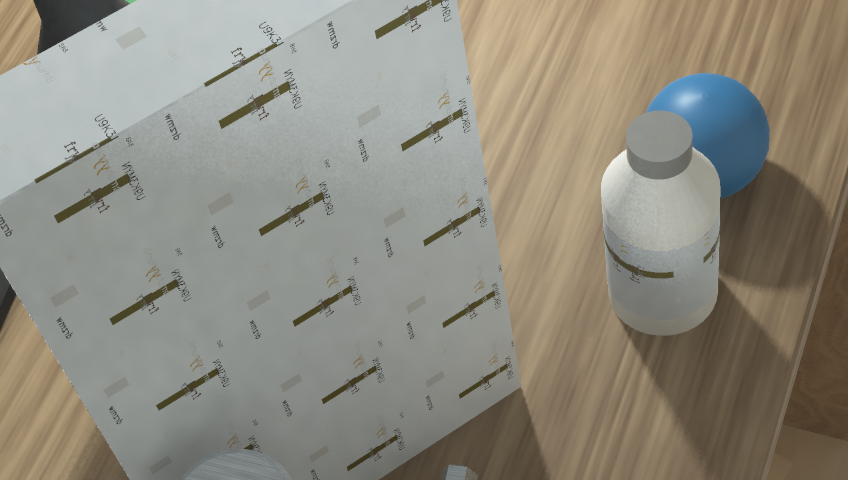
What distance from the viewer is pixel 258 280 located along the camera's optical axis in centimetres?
63.4

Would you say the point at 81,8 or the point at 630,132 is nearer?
the point at 81,8

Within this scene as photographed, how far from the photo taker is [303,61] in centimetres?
56.5

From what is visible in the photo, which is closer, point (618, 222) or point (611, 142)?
point (618, 222)

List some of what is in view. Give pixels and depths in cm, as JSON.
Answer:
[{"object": "bottle", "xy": [661, 227], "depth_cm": 74.9}]

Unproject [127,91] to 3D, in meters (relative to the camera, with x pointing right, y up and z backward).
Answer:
(-0.100, 0.050, -0.549)

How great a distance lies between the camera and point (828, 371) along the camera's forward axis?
141.6 cm

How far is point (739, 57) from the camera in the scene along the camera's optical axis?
92.1 centimetres

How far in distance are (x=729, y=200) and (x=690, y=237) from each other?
11.6 centimetres

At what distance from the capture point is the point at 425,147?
63.8 centimetres

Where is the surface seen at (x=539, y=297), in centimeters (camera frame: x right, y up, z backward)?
(6.0, -3.0, -84.5)

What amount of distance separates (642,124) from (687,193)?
38 millimetres

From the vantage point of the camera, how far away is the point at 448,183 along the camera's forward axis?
66.3cm

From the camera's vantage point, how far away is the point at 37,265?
558 mm

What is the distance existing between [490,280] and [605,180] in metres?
0.08

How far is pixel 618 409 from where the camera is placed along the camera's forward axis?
801mm

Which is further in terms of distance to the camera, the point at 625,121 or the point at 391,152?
the point at 625,121
